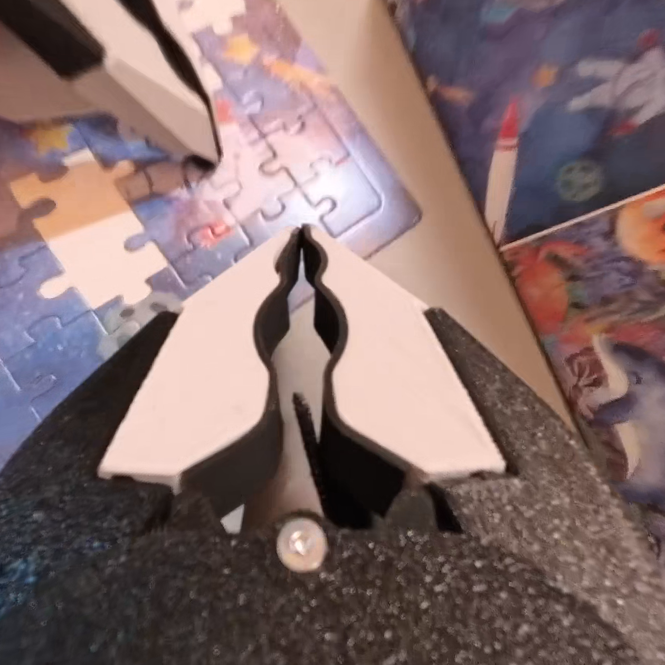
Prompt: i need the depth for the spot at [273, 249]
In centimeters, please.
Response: 11.5 centimeters

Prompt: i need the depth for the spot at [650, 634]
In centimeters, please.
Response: 5.5 centimeters

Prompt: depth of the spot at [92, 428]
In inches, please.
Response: 2.8 inches

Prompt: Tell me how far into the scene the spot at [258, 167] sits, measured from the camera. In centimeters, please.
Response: 17.0 centimeters

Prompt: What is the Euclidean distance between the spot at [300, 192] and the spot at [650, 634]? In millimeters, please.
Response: 161 millimeters

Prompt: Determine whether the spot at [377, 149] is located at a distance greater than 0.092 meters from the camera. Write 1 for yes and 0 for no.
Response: 1

